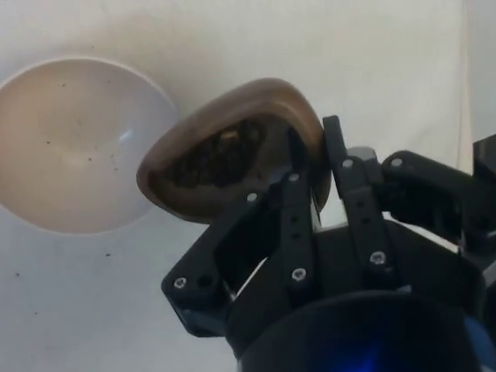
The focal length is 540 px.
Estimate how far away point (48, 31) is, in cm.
32.3
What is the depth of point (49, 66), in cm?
33.3
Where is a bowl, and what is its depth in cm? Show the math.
Position in the image: (64, 141)
Endpoints: (43, 228), (96, 59)
Size in pixels = √((96 − 43)² + (228 − 59)²) = 177 px
True size ≈ 11.9 cm
Depth = focal length × true size ÷ size in pixels = 540 × 11.9 ÷ 177 = 36.3 cm
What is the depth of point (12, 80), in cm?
33.3
